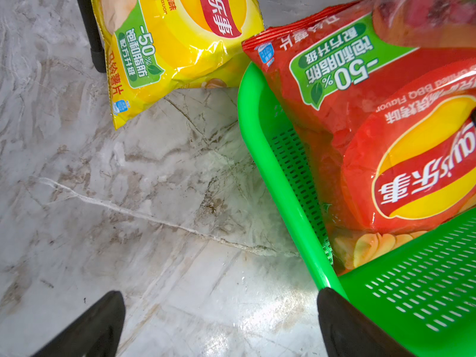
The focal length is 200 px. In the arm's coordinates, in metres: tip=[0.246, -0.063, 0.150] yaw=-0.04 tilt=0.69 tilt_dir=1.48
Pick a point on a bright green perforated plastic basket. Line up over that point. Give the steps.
Bright green perforated plastic basket: at (432, 291)
Spot straight below the gripper: (215, 260)
Offset right in the image ≈ 0.194 m
Offset up in the image ≈ -0.021 m
Image right, in the arm's axes = (cos(yaw), sin(yaw)) = (cos(-0.04), sin(-0.04)) = (0.999, -0.040)
Image up, in the arm's axes = (-sin(yaw), cos(yaw)) = (0.040, 0.999)
Move = offset right × image right + offset up × image up = 0.194 × (0.999, -0.040) + (-0.021) × (0.040, 0.999) = (0.193, -0.029) m
Target = tip + move = (0.246, -0.063) + (0.193, -0.029) = (0.439, -0.092) m
Length of the move = √(0.193² + (-0.029)²) = 0.195 m
Already lined up (within 0.02 m)? 0.195 ≥ 0.02, so no
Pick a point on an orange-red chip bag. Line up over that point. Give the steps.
Orange-red chip bag: at (381, 73)
Spot straight below the gripper: (215, 260)
Offset right in the image ≈ 0.110 m
Offset up in the image ≈ 0.126 m
Image right, in the arm's axes = (cos(yaw), sin(yaw)) = (cos(-0.04), sin(-0.04)) = (0.999, -0.040)
Image up, in the arm's axes = (-sin(yaw), cos(yaw)) = (0.040, 0.999)
Move = offset right × image right + offset up × image up = 0.110 × (0.999, -0.040) + 0.126 × (0.040, 0.999) = (0.115, 0.121) m
Target = tip + move = (0.246, -0.063) + (0.115, 0.121) = (0.361, 0.058) m
Length of the move = √(0.115² + 0.121²) = 0.167 m
Already lined up (within 0.02 m)? 0.167 ≥ 0.02, so no
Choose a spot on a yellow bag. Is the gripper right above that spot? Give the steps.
Yellow bag: at (172, 42)
Spot straight below the gripper: (215, 260)
Offset right in the image ≈ -0.041 m
Offset up in the image ≈ 0.189 m
Image right, in the arm's axes = (cos(yaw), sin(yaw)) = (cos(-0.04), sin(-0.04)) = (0.999, -0.040)
Image up, in the arm's axes = (-sin(yaw), cos(yaw)) = (0.040, 0.999)
Move = offset right × image right + offset up × image up = -0.041 × (0.999, -0.040) + 0.189 × (0.040, 0.999) = (-0.033, 0.190) m
Target = tip + move = (0.246, -0.063) + (-0.033, 0.190) = (0.213, 0.127) m
Length of the move = √((-0.033)² + 0.190²) = 0.193 m
Lined up (within 0.02 m)? 0.193 ≥ 0.02, so no
